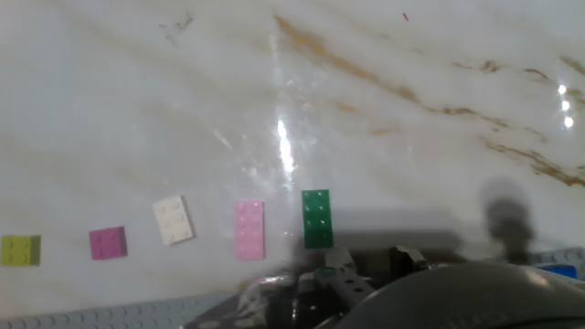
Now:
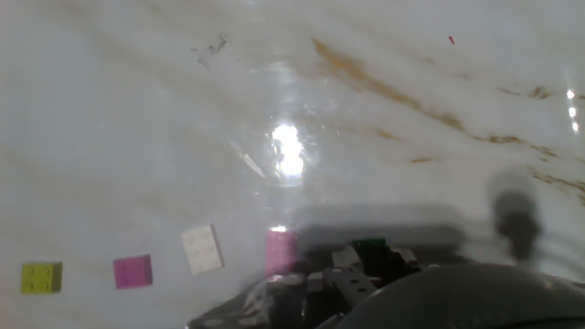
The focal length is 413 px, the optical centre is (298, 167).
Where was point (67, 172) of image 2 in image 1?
[41, 148]
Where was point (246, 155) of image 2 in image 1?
[215, 130]
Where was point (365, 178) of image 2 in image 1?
[328, 150]
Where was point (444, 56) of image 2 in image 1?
[401, 32]
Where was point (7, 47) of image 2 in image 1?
out of view
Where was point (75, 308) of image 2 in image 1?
[53, 278]
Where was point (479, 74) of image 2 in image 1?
[434, 49]
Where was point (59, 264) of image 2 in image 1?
[38, 237]
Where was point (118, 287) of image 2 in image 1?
[94, 258]
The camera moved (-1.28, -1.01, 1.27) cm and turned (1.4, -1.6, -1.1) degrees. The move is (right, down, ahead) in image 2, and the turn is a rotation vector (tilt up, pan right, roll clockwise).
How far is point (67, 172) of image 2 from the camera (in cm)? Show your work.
In image 1: (41, 148)
Lens distortion: small
Corrected for the turn = (41, 148) rotated by (-1.4, 1.6, 1.1) degrees = (57, 154)
Disparity in y = 154 - 172 = -18 px
Pixels from centre = 154 - 167 = -13 px
Depth = (focal length · move down - pixels from centre · move ahead) / disparity = (413 · (-1.01) - (-13) · 1.27) / (-18) = (-417.13 - (-16.51)) / (-18) = -400.62 / (-18) = 22.3 cm
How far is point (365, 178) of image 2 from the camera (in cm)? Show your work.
In image 1: (328, 150)
Lens distortion: small
Corrected for the turn = (328, 150) rotated by (-1.4, 1.6, 1.1) degrees = (340, 161)
Disparity in x = 340 - 365 = -25 px
Pixels from centre = 340 - 298 = 42 px
Depth = (focal length · move right - pixels from centre · move ahead) / disparity = (413 · (-1.28) - 42 · 1.27) / (-25) = (-528.64 - 53.34) / (-25) = -581.98 / (-25) = 23.3 cm
